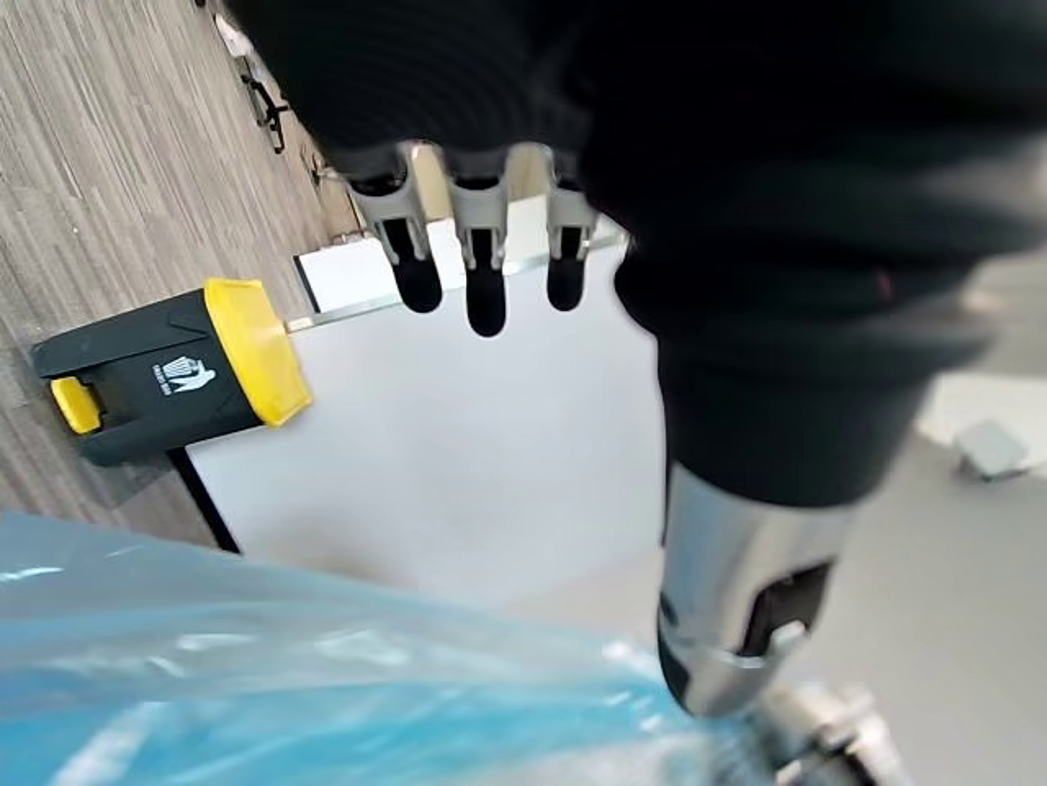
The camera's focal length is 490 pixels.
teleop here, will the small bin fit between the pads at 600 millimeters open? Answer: Yes
